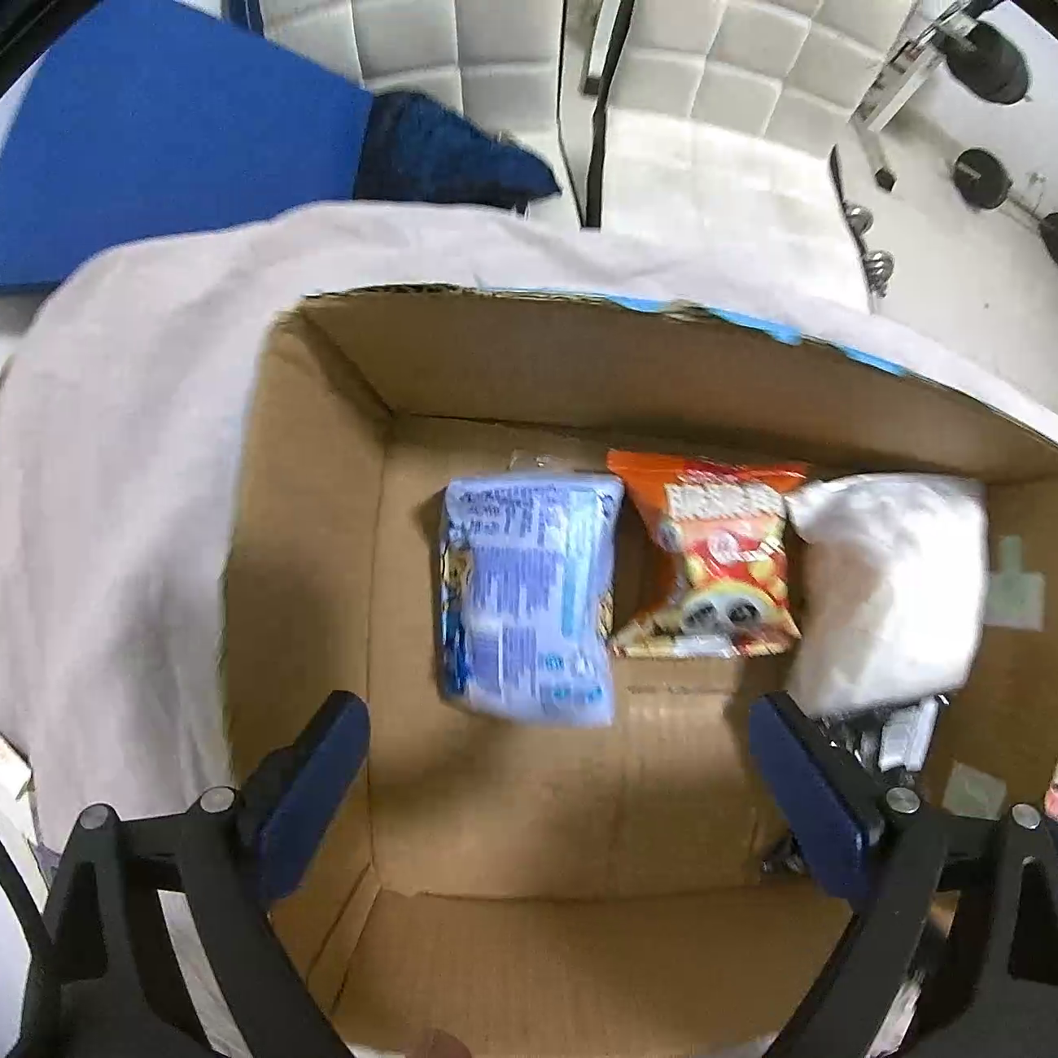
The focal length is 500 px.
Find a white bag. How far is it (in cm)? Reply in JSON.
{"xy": [899, 545], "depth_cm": 16.8}
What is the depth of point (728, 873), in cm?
22.2
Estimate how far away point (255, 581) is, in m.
0.115
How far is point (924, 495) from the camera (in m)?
0.178
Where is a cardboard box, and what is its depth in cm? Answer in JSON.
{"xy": [519, 890], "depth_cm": 21.2}
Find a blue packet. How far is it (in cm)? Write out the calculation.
Location: (523, 541)
Edge pixels: (523, 721), (533, 473)
Apparent size = sqrt((533 - 523)^2 + (721 - 473)^2) = 248 px
Physical size: about 9.3 cm
Depth = focal length * physical size / apparent size = 500 * 9.3 / 248 = 18.8 cm
